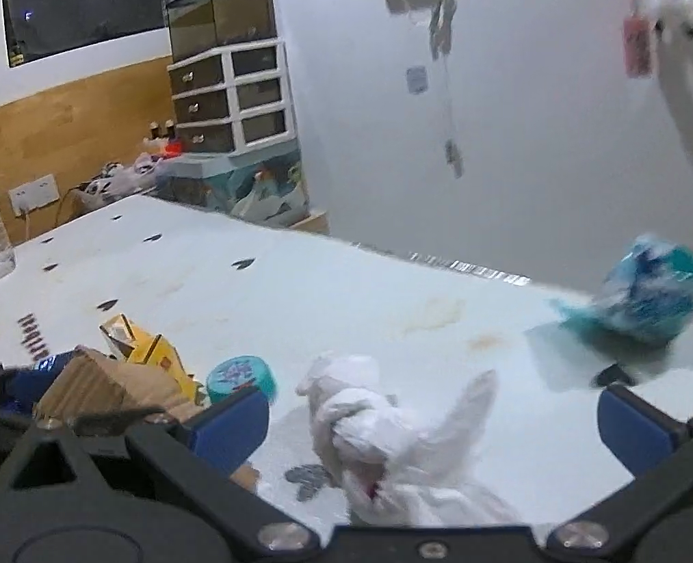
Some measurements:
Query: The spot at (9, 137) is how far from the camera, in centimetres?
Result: 134.4
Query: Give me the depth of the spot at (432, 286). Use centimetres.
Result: 44.4
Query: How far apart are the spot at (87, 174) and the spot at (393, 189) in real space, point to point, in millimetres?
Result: 1050
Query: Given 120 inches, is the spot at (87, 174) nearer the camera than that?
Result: Yes.
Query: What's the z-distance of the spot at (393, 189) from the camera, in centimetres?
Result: 125.6
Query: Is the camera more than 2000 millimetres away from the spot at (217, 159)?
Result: No.
